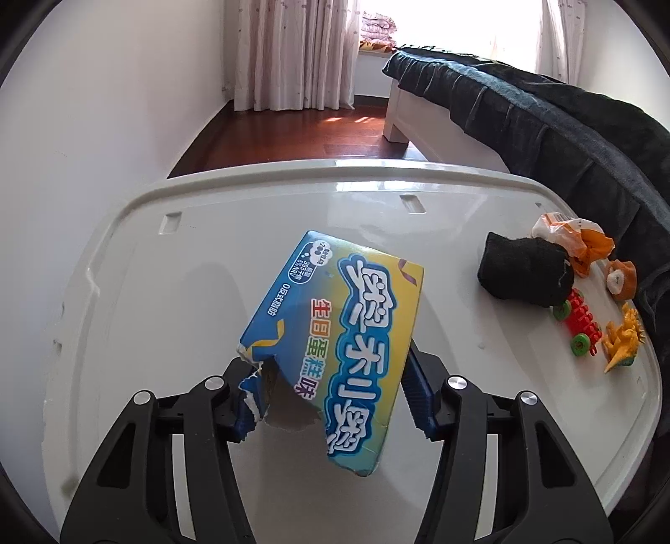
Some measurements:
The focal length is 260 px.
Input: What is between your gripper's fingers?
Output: A torn blue and yellow box
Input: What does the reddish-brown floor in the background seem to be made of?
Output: Polished wood
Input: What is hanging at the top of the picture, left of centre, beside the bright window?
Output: Curtain
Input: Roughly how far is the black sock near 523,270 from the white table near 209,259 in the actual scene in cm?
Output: 23.1 cm
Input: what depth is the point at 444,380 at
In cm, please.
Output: 7.2 cm
